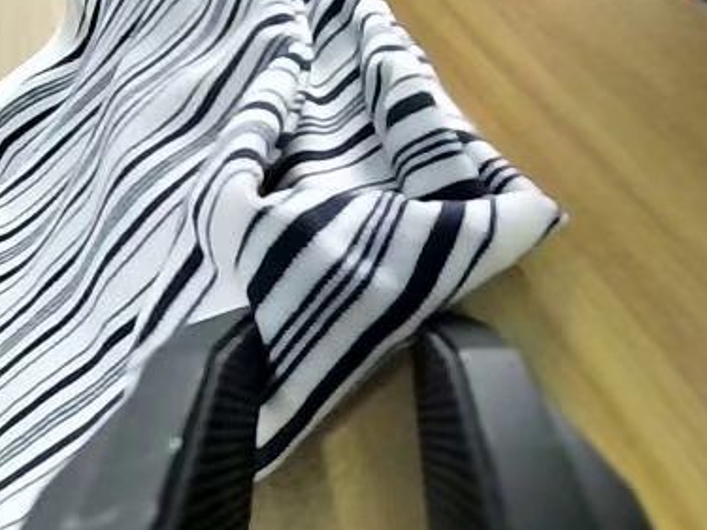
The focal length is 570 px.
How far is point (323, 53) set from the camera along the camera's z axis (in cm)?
12.3

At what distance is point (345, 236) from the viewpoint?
0.09 metres

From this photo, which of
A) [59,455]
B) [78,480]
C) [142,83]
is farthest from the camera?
[142,83]

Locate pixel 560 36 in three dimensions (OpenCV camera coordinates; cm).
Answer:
(3.7, -4.0, 10.2)

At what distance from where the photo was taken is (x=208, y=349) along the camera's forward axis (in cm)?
7.6

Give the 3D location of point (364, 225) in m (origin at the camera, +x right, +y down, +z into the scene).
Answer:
(0.002, -0.006, 0.084)

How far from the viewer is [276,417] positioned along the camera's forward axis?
0.301ft

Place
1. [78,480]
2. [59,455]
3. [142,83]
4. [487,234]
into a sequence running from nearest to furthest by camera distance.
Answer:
[78,480] < [487,234] < [59,455] < [142,83]

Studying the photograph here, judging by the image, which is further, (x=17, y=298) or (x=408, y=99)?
(x=17, y=298)

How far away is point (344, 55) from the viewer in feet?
0.39

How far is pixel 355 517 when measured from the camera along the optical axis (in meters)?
0.09

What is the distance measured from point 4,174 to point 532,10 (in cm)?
19.7

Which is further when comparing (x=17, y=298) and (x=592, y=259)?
(x=17, y=298)

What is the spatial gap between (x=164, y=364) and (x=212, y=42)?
0.10 meters

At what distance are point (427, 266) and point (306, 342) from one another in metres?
0.02

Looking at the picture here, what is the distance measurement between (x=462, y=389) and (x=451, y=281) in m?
0.02

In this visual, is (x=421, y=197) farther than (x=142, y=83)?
No

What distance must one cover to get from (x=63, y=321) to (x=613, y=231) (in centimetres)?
13.2

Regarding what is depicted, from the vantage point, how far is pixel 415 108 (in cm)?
9.9

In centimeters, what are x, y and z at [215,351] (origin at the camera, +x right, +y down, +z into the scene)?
(-1.8, 1.2, 7.5)

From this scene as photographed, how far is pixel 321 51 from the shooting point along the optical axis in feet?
0.41

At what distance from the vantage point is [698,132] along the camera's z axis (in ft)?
0.27

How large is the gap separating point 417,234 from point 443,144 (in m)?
0.02
